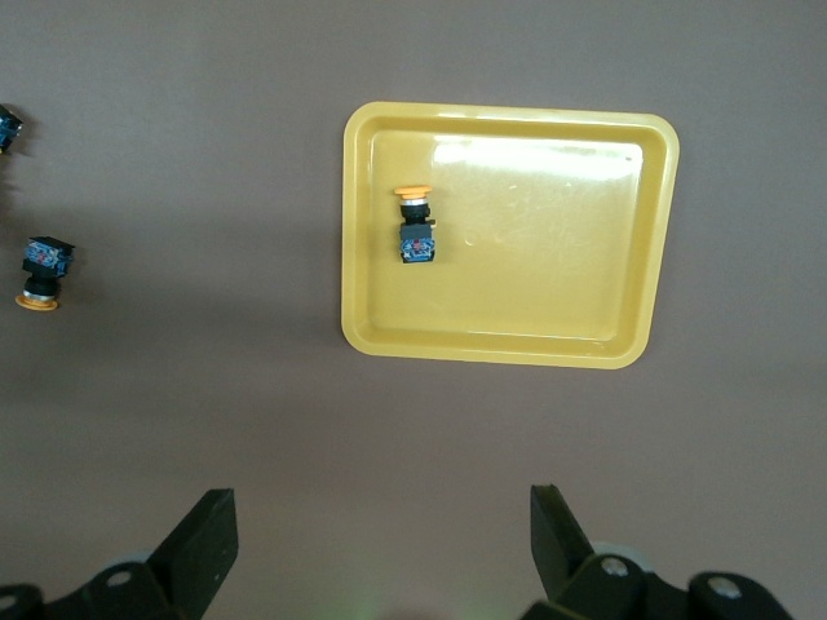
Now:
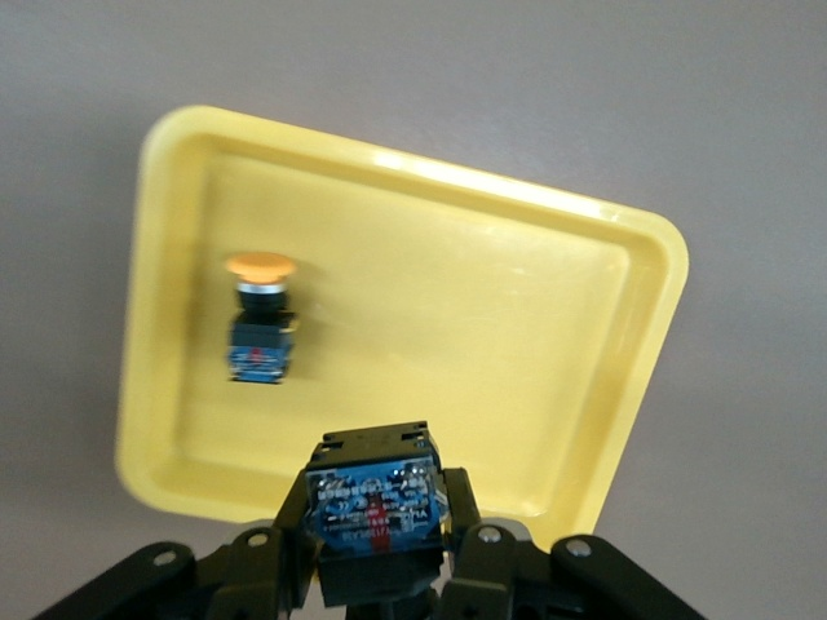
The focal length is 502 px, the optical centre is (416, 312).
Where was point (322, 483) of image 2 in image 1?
moved
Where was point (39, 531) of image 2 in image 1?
[294, 384]
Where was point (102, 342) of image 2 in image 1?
[322, 256]
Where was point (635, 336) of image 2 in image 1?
[653, 198]
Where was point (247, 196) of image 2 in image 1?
[398, 153]
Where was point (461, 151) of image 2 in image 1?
[522, 101]
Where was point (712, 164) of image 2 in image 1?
[687, 78]
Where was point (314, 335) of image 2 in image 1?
[447, 232]
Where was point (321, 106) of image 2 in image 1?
[435, 91]
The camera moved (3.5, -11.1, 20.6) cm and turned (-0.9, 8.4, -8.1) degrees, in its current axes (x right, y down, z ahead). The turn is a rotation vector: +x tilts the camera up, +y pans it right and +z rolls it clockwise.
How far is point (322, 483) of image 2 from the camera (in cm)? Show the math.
Match in image 1: it moved, so can't triangulate
Depth by eye ≈ 13.0 cm
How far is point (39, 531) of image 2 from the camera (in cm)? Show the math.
Match in image 1: (294, 384)
Lens distortion: small
Corrected for the turn = (294, 384) rotated by (0.9, -8.4, 8.1) degrees = (204, 355)
Disparity in y = 355 − 531 = -176 px
Pixels from centre = 355 − 312 = 43 px
Depth = (focal length × move down − pixels from centre × move ahead) / disparity = (502 × (-11.1) − 43 × 20.6) / (-176) = (-5572.2 − 885.8) / (-176) = -6458 / (-176) = 36.7 cm
